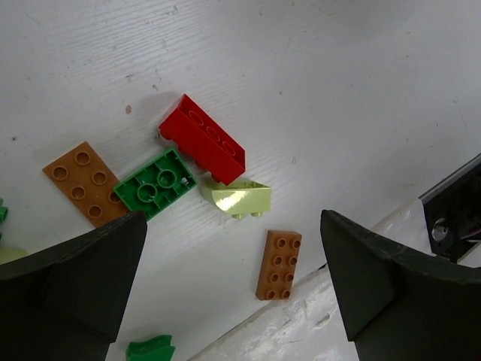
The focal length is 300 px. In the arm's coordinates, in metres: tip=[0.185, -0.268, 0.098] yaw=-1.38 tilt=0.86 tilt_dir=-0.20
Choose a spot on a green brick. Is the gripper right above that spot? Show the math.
Green brick: at (162, 180)
Spot straight below the gripper: (189, 193)
Gap right in the image ≈ -0.023 m
Gap up in the image ≈ 0.014 m
Image right, in the arm's axes = (cos(yaw), sin(yaw)) = (cos(-1.38), sin(-1.38)) = (0.190, -0.982)
Image up, in the arm's axes = (-sin(yaw), cos(yaw)) = (0.982, 0.190)
Move = gap right * image right + gap up * image up = -0.023 * (0.190, -0.982) + 0.014 * (0.982, 0.190) = (0.009, 0.025) m
New position = tip + move = (0.185, -0.268) + (0.009, 0.025) = (0.194, -0.243) m
Distance to move = sqrt(0.009^2 + 0.025^2) = 0.027 m
Lined up (within 0.02 m)? 0.027 >= 0.02, so no
